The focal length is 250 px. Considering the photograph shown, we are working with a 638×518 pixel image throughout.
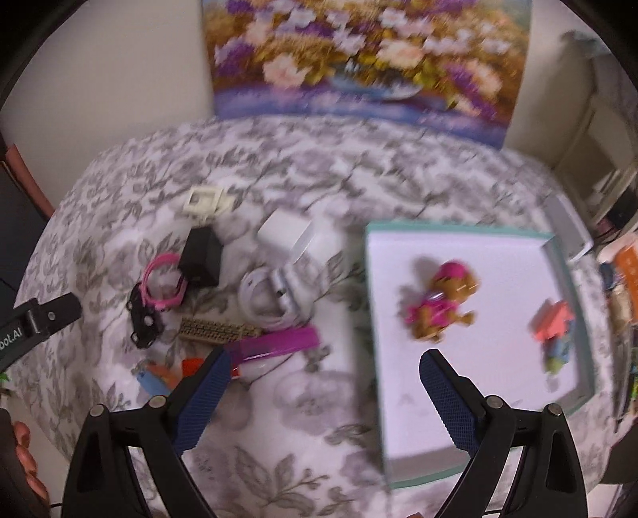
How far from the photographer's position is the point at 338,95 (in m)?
0.343

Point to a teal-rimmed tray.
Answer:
(425, 448)

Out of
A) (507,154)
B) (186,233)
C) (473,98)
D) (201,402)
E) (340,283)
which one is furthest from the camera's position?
(507,154)

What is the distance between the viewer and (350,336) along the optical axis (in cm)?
20.6

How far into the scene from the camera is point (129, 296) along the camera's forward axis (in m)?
0.208

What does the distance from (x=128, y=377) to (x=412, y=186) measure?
404 mm

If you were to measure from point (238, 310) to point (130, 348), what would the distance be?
136 mm

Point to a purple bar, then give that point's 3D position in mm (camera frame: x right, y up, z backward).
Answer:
(279, 344), at (-34, -50, -184)

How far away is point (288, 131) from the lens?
35.4cm

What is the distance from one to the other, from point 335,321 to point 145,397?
20.5 centimetres

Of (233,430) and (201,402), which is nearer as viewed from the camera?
(201,402)

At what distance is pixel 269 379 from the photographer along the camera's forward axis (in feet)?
0.620

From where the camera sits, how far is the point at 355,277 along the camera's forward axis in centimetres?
23.1

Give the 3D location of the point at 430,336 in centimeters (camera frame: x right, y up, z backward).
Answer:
(8.9, -4.7, -18.6)

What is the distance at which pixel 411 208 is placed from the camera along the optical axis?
269mm

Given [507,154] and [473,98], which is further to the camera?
[507,154]

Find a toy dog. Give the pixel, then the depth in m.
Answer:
(441,305), 0.187 m

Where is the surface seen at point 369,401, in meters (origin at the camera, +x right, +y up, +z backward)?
(0.038, -0.098, -0.180)

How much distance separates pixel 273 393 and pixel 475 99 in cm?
53.6

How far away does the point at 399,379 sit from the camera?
0.185 metres
